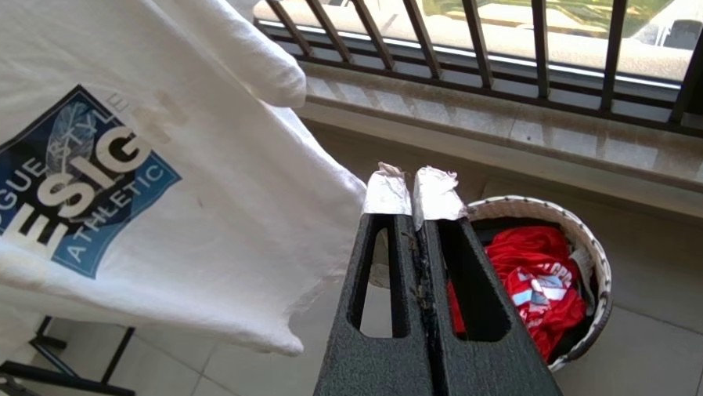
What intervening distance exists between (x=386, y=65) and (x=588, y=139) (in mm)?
494

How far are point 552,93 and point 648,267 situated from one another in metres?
0.471

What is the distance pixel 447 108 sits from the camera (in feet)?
3.957

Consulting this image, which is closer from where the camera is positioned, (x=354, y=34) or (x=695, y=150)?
(x=695, y=150)

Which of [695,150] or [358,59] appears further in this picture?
[358,59]

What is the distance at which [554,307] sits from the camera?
906 millimetres

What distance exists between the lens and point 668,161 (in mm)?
975

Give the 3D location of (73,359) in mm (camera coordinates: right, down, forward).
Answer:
(-879, 511, 1619)

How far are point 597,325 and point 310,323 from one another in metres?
0.780

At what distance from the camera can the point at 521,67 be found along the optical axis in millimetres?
1109

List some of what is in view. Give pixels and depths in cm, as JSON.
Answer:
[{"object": "red garment", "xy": [536, 280], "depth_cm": 94.0}, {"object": "basket", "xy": [596, 270], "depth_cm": 94.2}]

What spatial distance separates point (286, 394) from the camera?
1358 mm

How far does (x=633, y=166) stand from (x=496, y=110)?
12.34 inches

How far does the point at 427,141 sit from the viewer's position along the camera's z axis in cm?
135.0

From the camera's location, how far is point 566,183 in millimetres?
1221

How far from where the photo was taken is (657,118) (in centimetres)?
95.8

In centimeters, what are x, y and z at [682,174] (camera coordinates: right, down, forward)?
(64.1, -4.6, 95.6)
